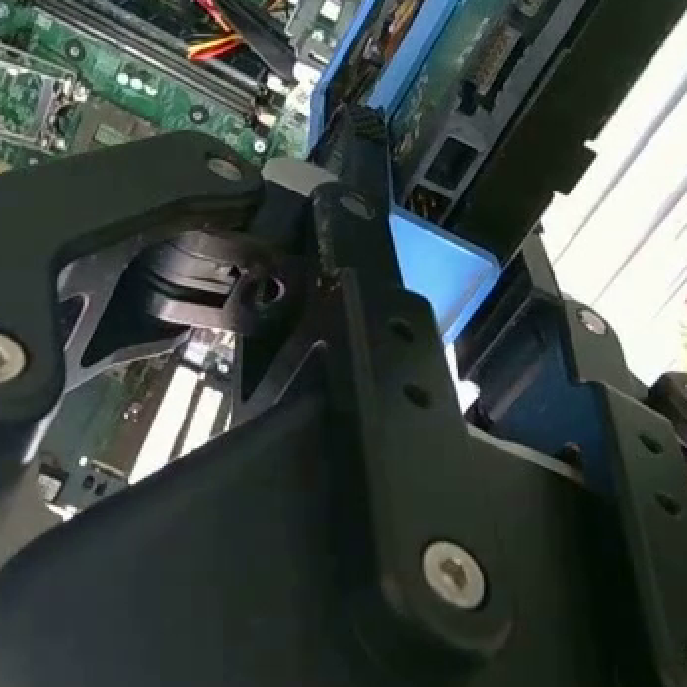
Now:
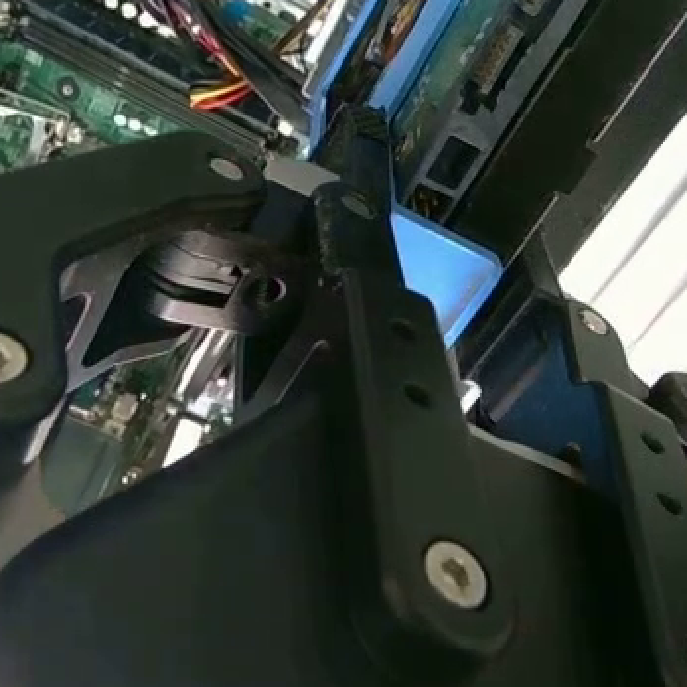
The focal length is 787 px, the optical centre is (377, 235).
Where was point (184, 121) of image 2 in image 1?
[182, 79]
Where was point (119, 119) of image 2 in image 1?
[122, 78]
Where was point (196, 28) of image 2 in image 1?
out of view
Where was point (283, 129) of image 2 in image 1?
[272, 83]
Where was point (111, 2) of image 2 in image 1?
out of view
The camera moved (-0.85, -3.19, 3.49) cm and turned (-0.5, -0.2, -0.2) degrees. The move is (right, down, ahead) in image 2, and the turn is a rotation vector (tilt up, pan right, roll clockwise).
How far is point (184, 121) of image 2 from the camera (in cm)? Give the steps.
Same point in image 1: (182, 79)
Lens distortion: small
Corrected for the turn = (182, 79) rotated by (0.5, 0.2, 0.2) degrees = (185, 71)
Disparity in y = 71 − 121 = -50 px
Pixels from centre = 71 − 235 = -164 px
Depth = (focal length × move down − pixels from centre × move ahead) / disparity = (787 × (-3.19) − (-164) × 3.49) / (-50) = (-2510.53 − (-572.36)) / (-50) = -1938.17 / (-50) = 38.8 cm
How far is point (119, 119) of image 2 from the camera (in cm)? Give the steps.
Same point in image 1: (122, 78)
Lens distortion: small
Corrected for the turn = (122, 78) rotated by (0.5, 0.2, 0.2) degrees = (125, 70)
Disparity in y = 70 − 119 = -49 px
Pixels from centre = 70 − 235 = -165 px
Depth = (focal length × move down − pixels from centre × move ahead) / disparity = (787 × (-3.19) − (-165) × 3.49) / (-49) = (-2510.53 − (-575.85)) / (-49) = -1934.68 / (-49) = 39.5 cm
